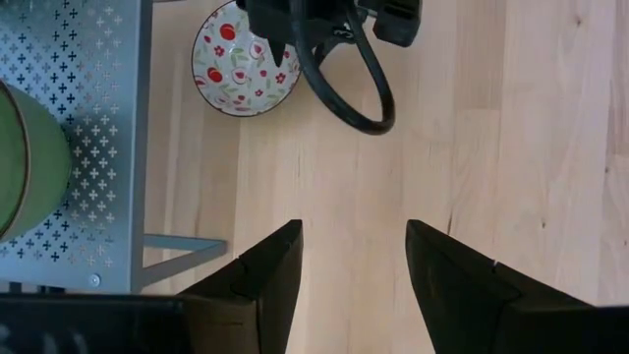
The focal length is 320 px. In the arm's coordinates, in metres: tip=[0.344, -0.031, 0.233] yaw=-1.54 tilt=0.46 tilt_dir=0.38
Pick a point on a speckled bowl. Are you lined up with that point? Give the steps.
Speckled bowl: pixel (243, 84)
Going straight down, the gripper lands at: (365, 215)
Gap right in the image ≈ -0.136 m
Gap up in the image ≈ 0.151 m
Image right, in the arm's axes = (cos(yaw), sin(yaw)) = (cos(-1.54), sin(-1.54)) = (0.031, -1.000)
Image up, in the arm's axes = (-sin(yaw), cos(yaw)) = (1.000, 0.031)
Move = gap right × image right + gap up × image up = -0.136 × (0.031, -1.000) + 0.151 × (1.000, 0.031) = (0.147, 0.141) m
New position = tip + move = (0.344, -0.031) + (0.147, 0.141) = (0.491, 0.110) m
Distance to move = √(0.147² + 0.141²) = 0.204 m
Lined up (within 0.02 m)? 0.204 ≥ 0.02, so no
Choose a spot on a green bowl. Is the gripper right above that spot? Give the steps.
Green bowl: pixel (33, 147)
Going straight down, the gripper lands at: (365, 215)
Gap right in the image ≈ -0.199 m
Gap up in the image ≈ 0.048 m
Image right, in the arm's axes = (cos(yaw), sin(yaw)) = (cos(-1.54), sin(-1.54)) = (0.031, -1.000)
Image up, in the arm's axes = (-sin(yaw), cos(yaw)) = (1.000, 0.031)
Move = gap right × image right + gap up × image up = -0.199 × (0.031, -1.000) + 0.048 × (1.000, 0.031) = (0.042, 0.200) m
New position = tip + move = (0.344, -0.031) + (0.042, 0.200) = (0.386, 0.169) m
Distance to move = √(0.042² + 0.200²) = 0.204 m
Lined up (within 0.02 m)? 0.204 ≥ 0.02, so no
